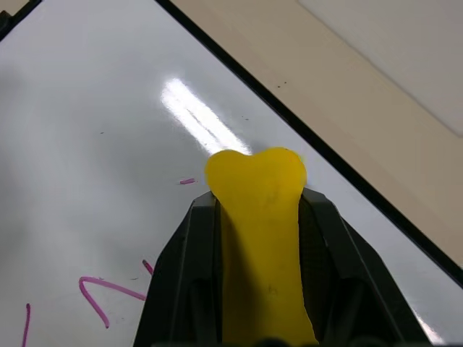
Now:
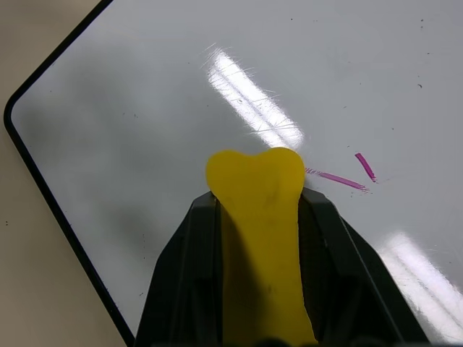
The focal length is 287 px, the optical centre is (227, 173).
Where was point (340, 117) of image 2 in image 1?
hidden
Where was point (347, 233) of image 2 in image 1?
on the gripper
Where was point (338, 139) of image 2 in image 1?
hidden
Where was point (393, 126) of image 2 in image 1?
hidden
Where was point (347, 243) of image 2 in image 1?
on the gripper
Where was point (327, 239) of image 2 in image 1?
on the gripper
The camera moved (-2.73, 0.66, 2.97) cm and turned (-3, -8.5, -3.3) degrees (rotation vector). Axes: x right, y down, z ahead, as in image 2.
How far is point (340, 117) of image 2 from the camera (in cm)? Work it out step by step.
In image 1: hidden, so can't triangulate
Estimated depth ≈ 11.4 cm
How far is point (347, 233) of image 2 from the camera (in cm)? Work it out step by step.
In image 1: it moves with the camera, so can't triangulate
Estimated depth ≈ 7.1 cm
